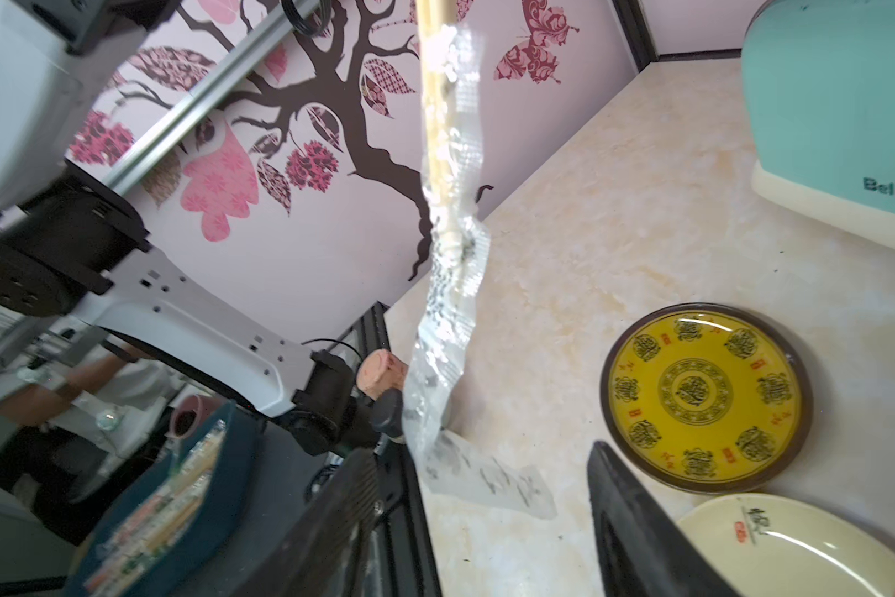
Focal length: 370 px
Relative to where the gripper currently aims, the cream plate at (782, 548) lies eighteen centimetres to the right and sixteen centimetres down.
Depth-wise, along the approach, the cream plate at (782, 548) lies in front of the fingers by seven centimetres.
From the fingertips, the distance to the yellow plate at (705, 387) comes to twenty-nine centimetres.
